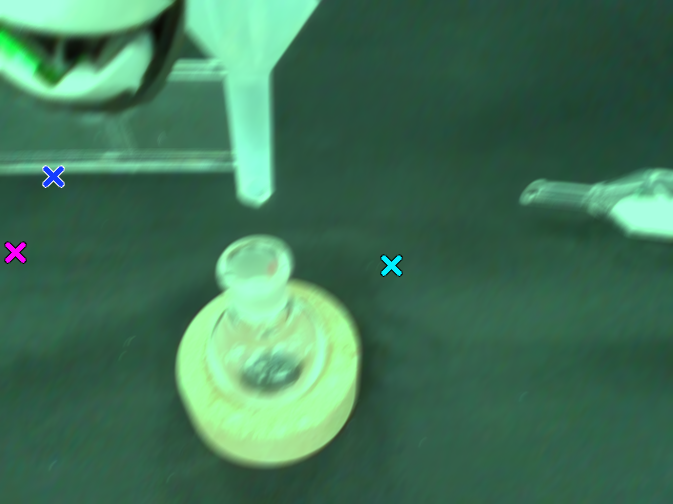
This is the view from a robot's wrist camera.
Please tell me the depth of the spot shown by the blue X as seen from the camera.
0.39 metres
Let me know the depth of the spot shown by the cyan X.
0.35 metres
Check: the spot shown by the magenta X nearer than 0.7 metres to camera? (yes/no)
yes
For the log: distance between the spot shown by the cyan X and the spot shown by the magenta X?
0.20 metres
